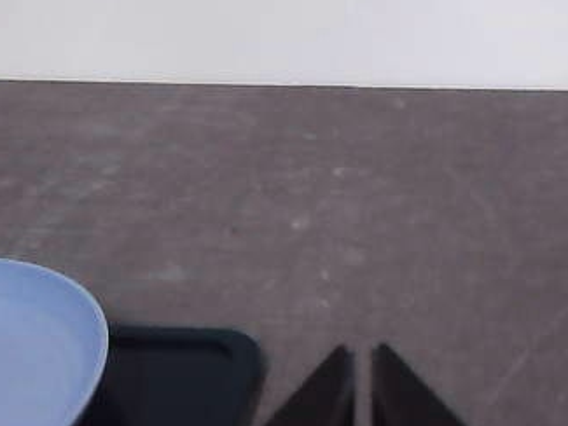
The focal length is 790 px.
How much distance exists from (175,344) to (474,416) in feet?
0.48

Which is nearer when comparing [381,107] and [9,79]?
[381,107]

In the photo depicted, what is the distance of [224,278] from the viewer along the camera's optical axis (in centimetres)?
45.2

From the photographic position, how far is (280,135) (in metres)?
0.64

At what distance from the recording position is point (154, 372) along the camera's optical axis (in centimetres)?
37.6

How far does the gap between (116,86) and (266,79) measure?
0.14m

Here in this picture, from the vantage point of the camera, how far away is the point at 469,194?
531 mm

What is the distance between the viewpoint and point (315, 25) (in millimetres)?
733

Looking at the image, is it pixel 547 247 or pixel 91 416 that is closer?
pixel 91 416

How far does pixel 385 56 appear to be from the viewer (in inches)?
28.93

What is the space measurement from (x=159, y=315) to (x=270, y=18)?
0.40 meters

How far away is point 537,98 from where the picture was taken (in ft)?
2.29

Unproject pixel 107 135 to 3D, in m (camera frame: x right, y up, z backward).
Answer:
(-0.143, 0.064, -0.659)

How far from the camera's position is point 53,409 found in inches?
13.63

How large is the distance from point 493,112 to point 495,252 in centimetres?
24.3

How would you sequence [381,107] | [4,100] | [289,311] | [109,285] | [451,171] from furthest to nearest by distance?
[4,100] > [381,107] > [451,171] > [109,285] > [289,311]

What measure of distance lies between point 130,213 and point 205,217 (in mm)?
51

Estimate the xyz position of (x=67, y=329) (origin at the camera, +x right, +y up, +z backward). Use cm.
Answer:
(-10.0, -5.4, -38.3)

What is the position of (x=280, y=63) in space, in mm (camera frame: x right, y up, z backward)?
(-3, 144, -756)

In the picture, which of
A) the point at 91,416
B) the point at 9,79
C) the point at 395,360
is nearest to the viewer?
the point at 395,360

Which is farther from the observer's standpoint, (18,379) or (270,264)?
(270,264)

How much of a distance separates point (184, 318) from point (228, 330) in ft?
0.12

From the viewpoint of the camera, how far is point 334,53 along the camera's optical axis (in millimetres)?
742
